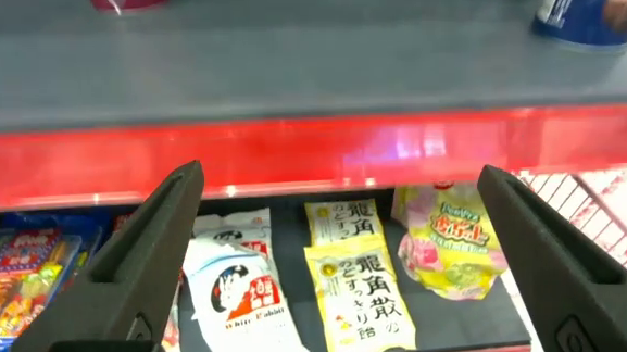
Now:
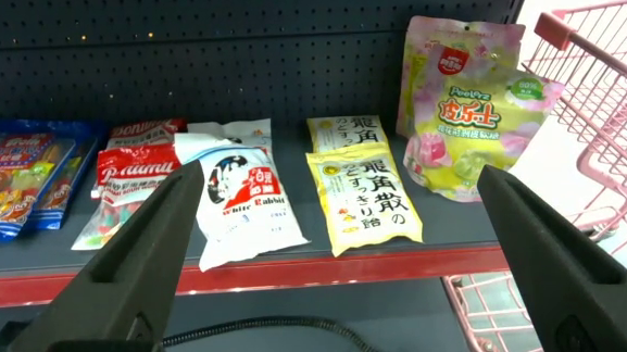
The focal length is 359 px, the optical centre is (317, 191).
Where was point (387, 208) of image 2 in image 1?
[382, 314]
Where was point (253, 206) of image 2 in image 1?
[254, 320]
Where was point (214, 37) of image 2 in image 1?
hidden
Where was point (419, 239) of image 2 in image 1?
[413, 347]
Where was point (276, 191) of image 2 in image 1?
[276, 301]
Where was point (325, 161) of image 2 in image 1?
[322, 256]
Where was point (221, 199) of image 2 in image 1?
[223, 308]
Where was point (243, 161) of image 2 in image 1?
[245, 271]
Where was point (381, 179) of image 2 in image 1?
[377, 280]
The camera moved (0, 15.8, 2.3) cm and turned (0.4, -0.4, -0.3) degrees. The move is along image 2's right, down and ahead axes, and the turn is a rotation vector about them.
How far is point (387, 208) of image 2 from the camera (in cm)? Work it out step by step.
Match in image 1: (382, 314)
Lens distortion: small
Without the rotation = (382, 314) rotated by (-0.4, 0.4, 0.3) degrees = (384, 317)
Shift in y = 317 - 208 = 109 px
Pixels from centre = 317 - 191 = 126 px
Depth = (focal length · move down - pixels from centre · move ahead) / shift = (359 · 15.8 - 126 · 2.3) / 109 = (5672.2 - 289.8) / 109 = 5382.4 / 109 = 49.4 cm
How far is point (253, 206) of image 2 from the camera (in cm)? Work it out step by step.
Match in image 1: (254, 320)
Lens distortion: small
Without the rotation = (254, 320) rotated by (-0.4, 0.4, 0.3) degrees = (256, 322)
Shift in y = 322 - 206 = 116 px
Pixels from centre = 322 - 191 = 131 px
Depth = (focal length · move down - pixels from centre · move ahead) / shift = (359 · 15.8 - 131 · 2.3) / 116 = (5672.2 - 301.3) / 116 = 5370.9 / 116 = 46.3 cm
